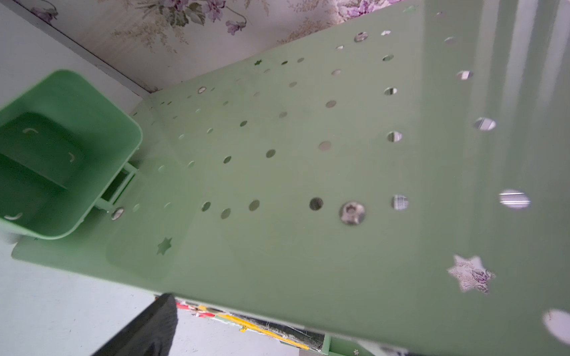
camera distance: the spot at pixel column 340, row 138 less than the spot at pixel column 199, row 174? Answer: Yes.
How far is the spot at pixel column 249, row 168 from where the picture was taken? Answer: 12.6 cm.
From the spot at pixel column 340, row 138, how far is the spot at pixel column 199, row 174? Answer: 9.0 cm.
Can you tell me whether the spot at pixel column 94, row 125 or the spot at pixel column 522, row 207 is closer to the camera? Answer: The spot at pixel column 522, row 207.
